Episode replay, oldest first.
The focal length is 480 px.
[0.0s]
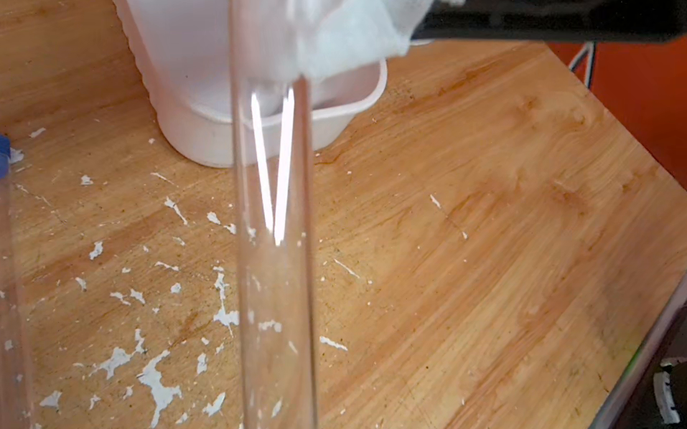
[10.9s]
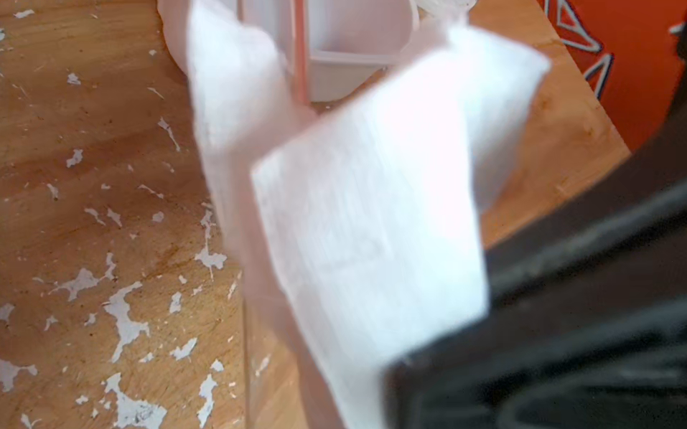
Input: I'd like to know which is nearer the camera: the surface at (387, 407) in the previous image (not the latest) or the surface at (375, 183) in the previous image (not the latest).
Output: surface at (387, 407) in the previous image (not the latest)
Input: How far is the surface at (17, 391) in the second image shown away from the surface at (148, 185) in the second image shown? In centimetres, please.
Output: 10.9
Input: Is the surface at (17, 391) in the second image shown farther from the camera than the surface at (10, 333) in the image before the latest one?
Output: no
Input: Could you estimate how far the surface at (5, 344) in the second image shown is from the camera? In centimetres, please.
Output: 19.1
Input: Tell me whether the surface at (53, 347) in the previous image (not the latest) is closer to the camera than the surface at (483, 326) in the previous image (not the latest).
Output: yes
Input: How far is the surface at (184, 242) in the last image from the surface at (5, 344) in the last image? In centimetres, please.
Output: 9.2
